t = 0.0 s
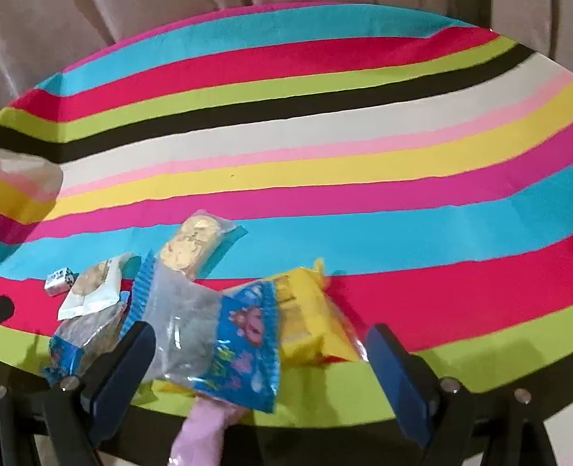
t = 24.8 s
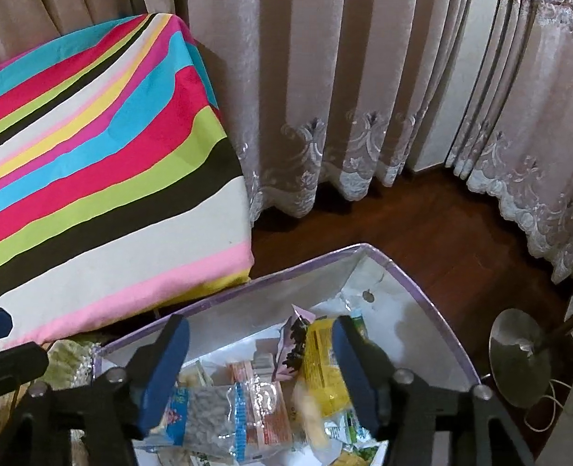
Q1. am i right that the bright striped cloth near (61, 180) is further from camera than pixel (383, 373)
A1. Yes

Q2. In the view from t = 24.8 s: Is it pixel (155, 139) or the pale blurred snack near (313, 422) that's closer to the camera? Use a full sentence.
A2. Of pixel (155, 139) and the pale blurred snack near (313, 422), the shallower in depth is the pale blurred snack near (313, 422).

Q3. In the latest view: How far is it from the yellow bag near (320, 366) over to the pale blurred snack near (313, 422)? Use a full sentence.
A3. The actual distance between the yellow bag near (320, 366) and the pale blurred snack near (313, 422) is close to 60 mm.

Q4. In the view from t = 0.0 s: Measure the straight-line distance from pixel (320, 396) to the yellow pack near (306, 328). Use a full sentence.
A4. Pixel (320, 396) and the yellow pack near (306, 328) sit about 52 mm from each other.

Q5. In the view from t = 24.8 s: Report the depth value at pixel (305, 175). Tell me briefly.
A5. The distance between the lens and pixel (305, 175) is 860 mm.

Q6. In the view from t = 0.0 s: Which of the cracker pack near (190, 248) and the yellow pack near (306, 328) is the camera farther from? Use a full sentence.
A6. Seen from the camera, of the cracker pack near (190, 248) and the yellow pack near (306, 328) the further one is the cracker pack.

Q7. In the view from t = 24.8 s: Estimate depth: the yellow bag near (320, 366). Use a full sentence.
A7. The yellow bag near (320, 366) appears at a camera distance of 269 mm.

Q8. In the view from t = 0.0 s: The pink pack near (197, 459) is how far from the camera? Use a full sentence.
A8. Looking through the camera, the pink pack near (197, 459) is about 105 mm away.

